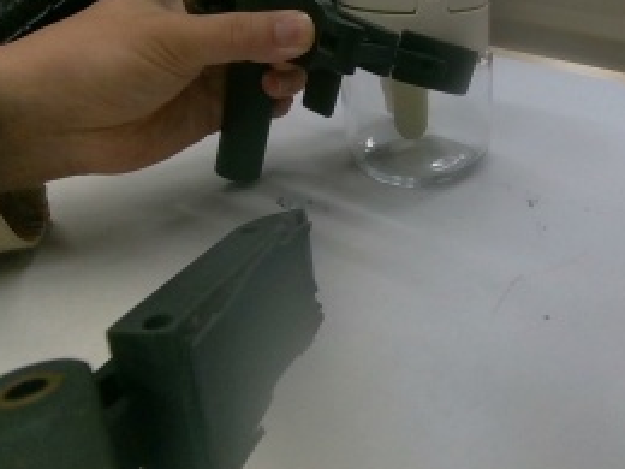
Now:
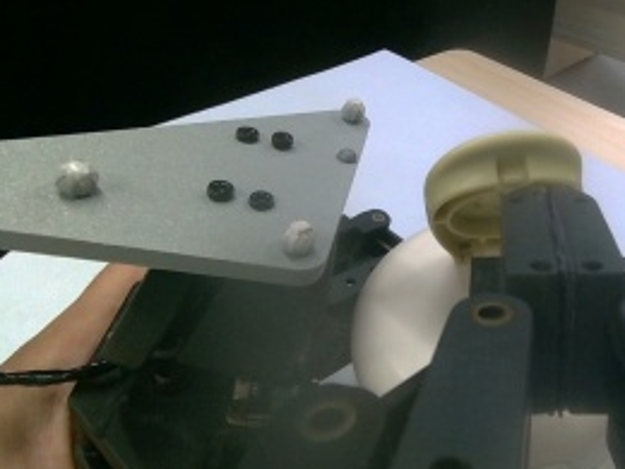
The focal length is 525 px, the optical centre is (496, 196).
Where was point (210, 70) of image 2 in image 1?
hidden
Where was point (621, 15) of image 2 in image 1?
[512, 43]
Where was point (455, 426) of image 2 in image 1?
on the gripper
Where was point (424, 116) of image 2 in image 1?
hidden
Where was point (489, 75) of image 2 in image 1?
hidden
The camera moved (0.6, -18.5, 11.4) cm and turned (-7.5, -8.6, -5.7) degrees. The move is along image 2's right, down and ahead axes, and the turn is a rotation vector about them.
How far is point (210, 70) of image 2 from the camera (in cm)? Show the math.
In image 1: hidden, so can't triangulate
Depth ~ 73.6 cm
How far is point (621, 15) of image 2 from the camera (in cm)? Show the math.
In image 1: (512, 43)
Lens distortion: small
Without the rotation = (512, 43) rotated by (7.5, 8.6, 5.7) degrees = (614, -32)
Parallax in y = -32 - 15 = -47 px
Pixels from centre = -32 - 196 = -228 px
Depth = (focal length * move down - pixels from centre * move ahead) / parallax = (525 * (-18.5) - (-228) * 11.4) / (-47) = (-9712.5 - (-2599.2)) / (-47) = -7113.3 / (-47) = 151.3 cm
